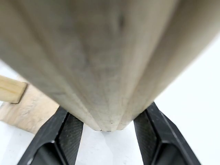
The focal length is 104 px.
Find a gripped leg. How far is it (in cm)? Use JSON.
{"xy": [103, 62], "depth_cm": 3.7}
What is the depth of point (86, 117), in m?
0.07
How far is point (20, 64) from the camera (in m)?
0.04
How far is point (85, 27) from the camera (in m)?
0.03
